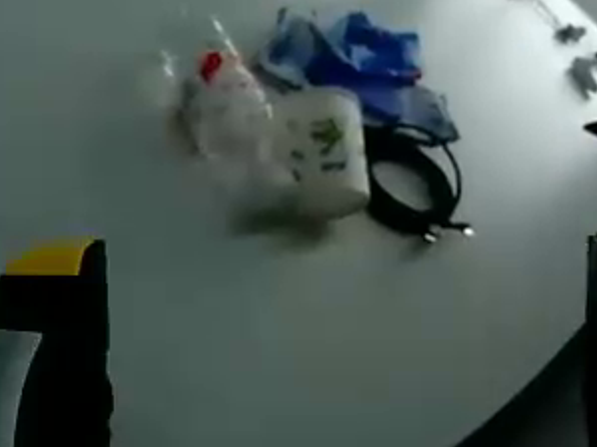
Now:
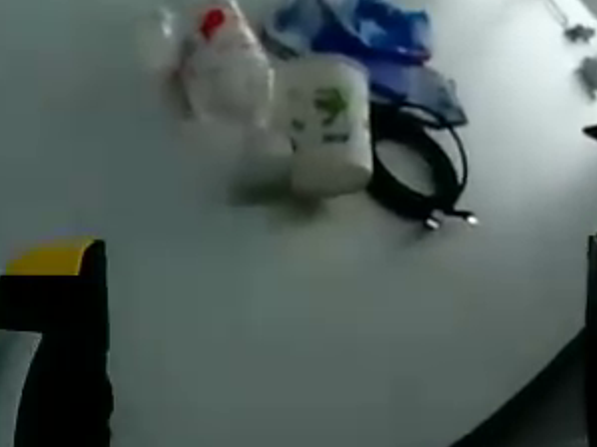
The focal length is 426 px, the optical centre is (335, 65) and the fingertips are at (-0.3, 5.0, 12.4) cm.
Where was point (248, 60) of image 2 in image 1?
[247, 98]
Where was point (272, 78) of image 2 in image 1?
[271, 113]
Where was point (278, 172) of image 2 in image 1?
[281, 200]
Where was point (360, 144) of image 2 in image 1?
[356, 170]
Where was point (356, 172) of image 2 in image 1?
[354, 196]
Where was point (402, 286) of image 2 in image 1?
[403, 298]
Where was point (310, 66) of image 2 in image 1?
[306, 100]
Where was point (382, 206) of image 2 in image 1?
[381, 224]
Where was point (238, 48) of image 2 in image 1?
[237, 87]
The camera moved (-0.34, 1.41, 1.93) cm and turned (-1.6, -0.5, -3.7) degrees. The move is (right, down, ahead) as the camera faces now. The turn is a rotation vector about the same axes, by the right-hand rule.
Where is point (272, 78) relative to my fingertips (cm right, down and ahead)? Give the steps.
Same point in image 1: (271, 113)
Lens distortion: small
Without the rotation = (271, 113) rotated by (1.6, 0.5, 3.7) degrees = (272, 97)
Parallax in y = 97 - 78 = 19 px
Pixels from centre = 97 - 65 = 32 px
Depth = (focal length * move down - pixels from centre * move ahead) / parallax = (426 * 1.41 - 32 * 1.93) / 19 = (600.66 - 61.76) / 19 = 538.9 / 19 = 28.4 cm
Right of the camera = (x - centre x) * depth / focal length = (272 - 335) * 28.4 / 426 = -4.2 cm
Down from the camera = (y - centre y) * depth / focal length = (78 - 65) * 28.4 / 426 = 0.9 cm
From the fingertips = (right, down, depth) - fingertips = (-4.2, 0.9, 28.4) - (-0.3, 5.0, 12.4) = (-3.9, -4.1, 16.0) cm
Is that point where the fingertips would close? no
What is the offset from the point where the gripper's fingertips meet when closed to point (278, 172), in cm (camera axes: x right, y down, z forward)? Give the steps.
Same point in image 1: (281, 200)
Lens distortion: too large to triangulate
Depth by eye: about 28.4 cm
Right of the camera: about -3.9 cm
Down from the camera: about 7.3 cm
From the fingertips = (right, down, depth) - fingertips = (-3.9, 7.3, 28.4) - (-0.3, 5.0, 12.4) = (-3.6, 2.3, 16.0) cm
Is that point where the fingertips would close? no
